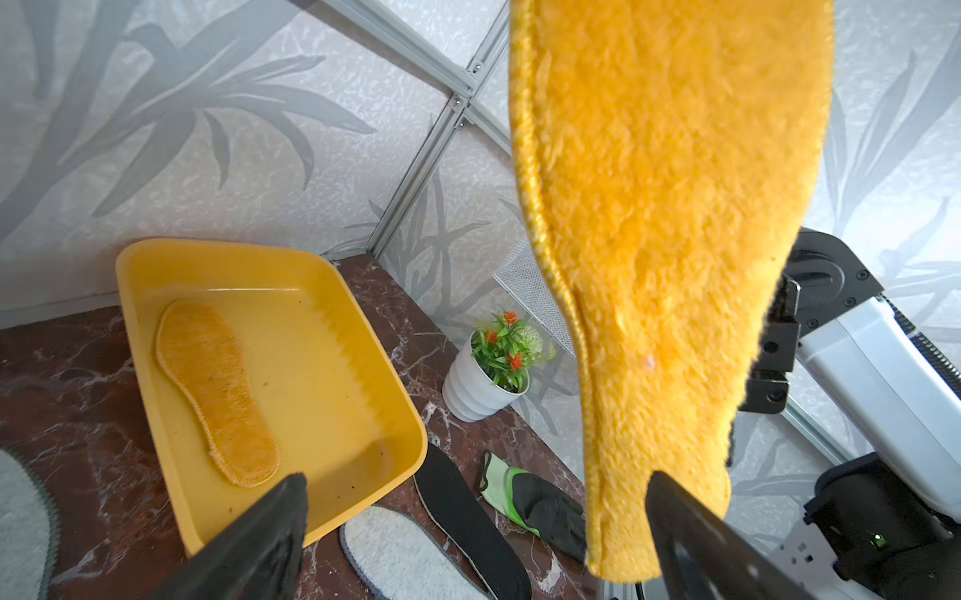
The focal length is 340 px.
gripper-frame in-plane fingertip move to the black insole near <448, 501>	1.6 inches left; 14.1 inches down
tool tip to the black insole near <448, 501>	17.0 inches
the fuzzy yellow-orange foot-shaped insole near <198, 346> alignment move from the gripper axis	12.9 inches left; 5.4 inches down
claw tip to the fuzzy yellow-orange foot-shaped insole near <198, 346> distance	17.4 inches
